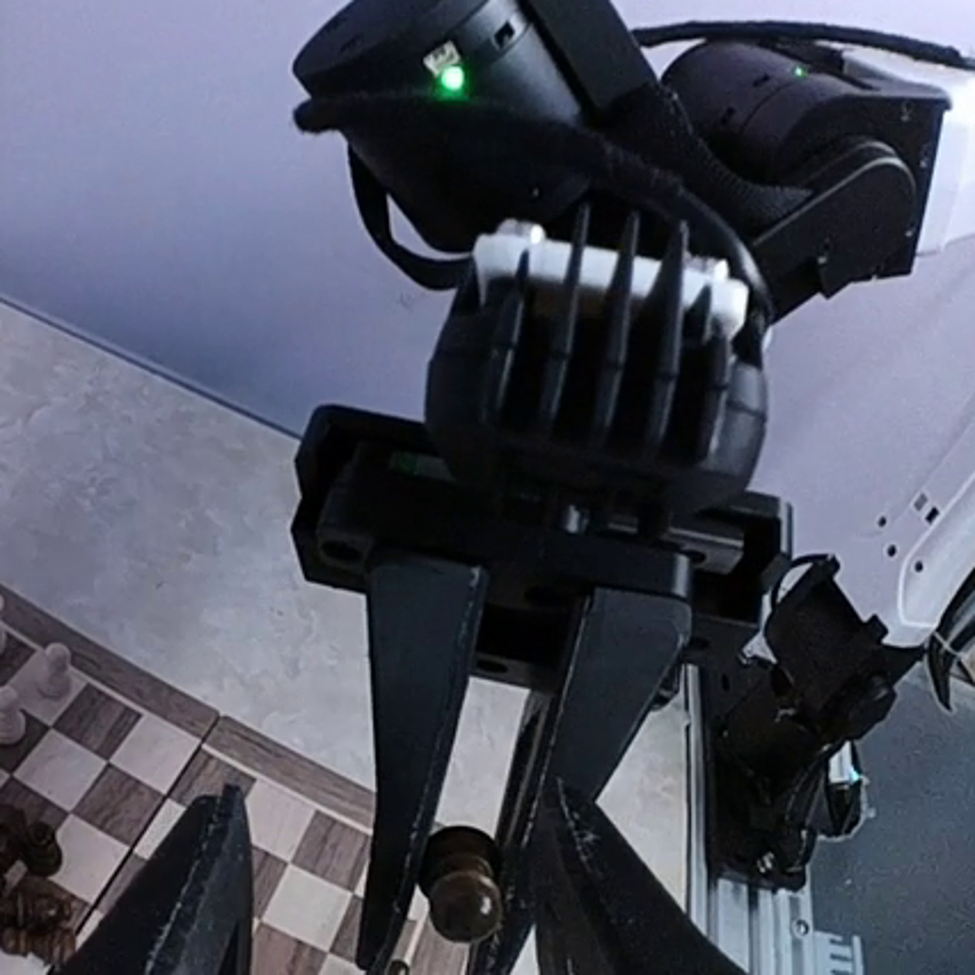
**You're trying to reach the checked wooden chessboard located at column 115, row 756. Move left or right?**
Pretty sure it's left.

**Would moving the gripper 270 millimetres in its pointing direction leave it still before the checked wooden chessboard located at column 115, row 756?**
No.

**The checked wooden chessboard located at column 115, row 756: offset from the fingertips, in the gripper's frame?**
Shift 114 millimetres left, 178 millimetres down and 160 millimetres forward.

